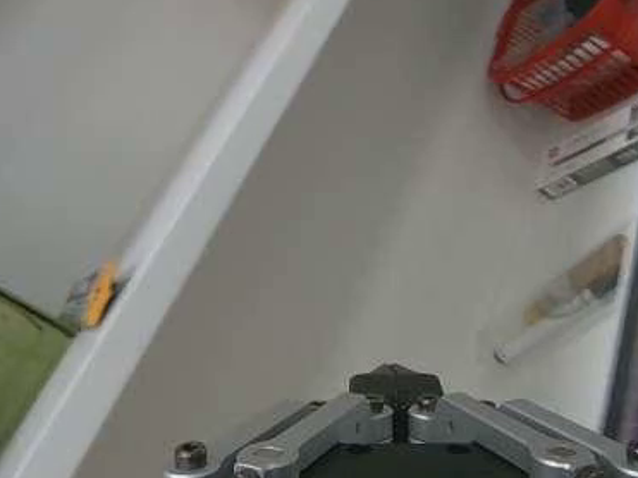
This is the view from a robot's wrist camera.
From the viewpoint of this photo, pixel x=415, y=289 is 64.9 cm away.
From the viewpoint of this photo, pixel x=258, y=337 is 55.9 cm away.
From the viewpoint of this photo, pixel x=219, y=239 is 56.3 cm away.
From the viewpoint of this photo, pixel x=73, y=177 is 52.3 cm away.
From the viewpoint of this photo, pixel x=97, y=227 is 52.3 cm away.
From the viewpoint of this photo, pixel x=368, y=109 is 67.6 cm away.
